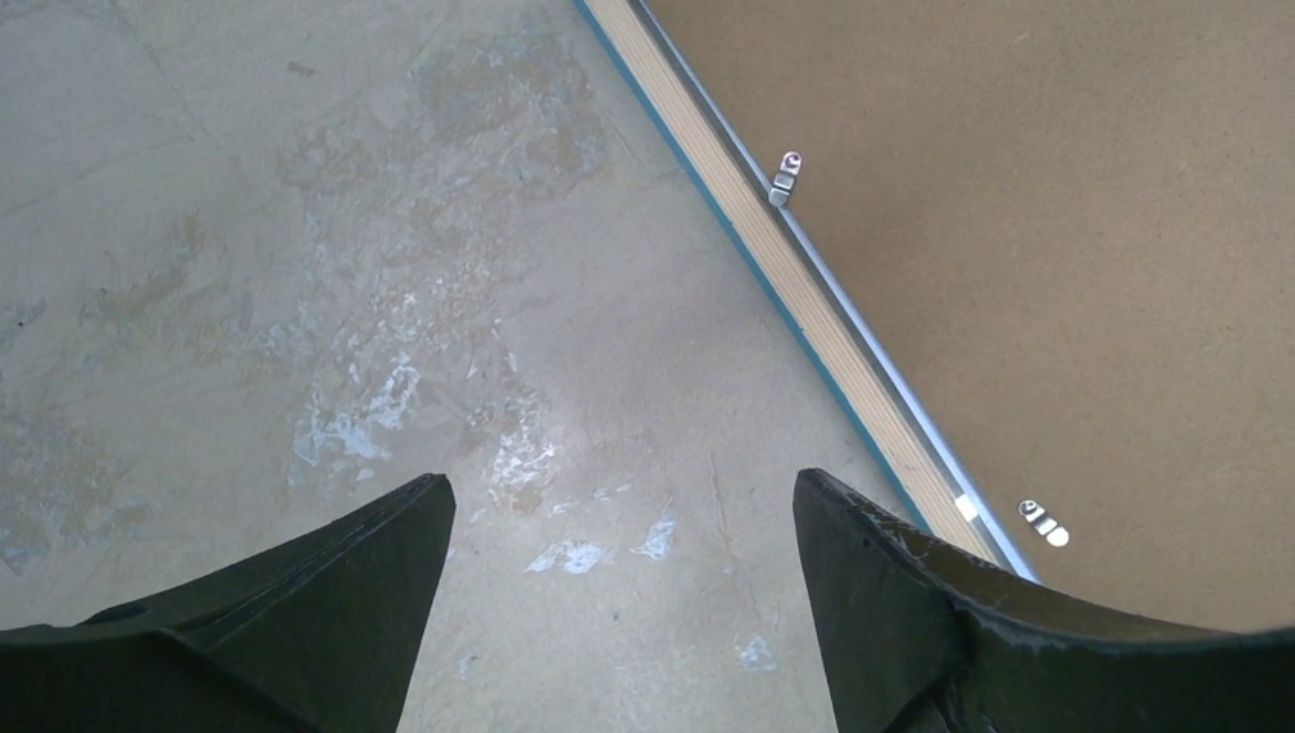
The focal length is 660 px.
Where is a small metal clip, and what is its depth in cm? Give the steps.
Position in the image: (784, 179)
Edge pixels: (774, 205), (795, 153)
Apparent span = sqrt((795 - 774)**2 + (205 - 153)**2) = 56 px
Actual span ~ 2.5 cm
Depth = focal length * actual span / apparent span = 660 * 2.5 / 56 = 29.5 cm
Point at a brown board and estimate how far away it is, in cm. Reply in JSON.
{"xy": [1045, 144], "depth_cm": 28.6}
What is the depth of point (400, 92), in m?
0.292
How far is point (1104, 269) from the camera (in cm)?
28.6
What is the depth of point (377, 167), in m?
0.293
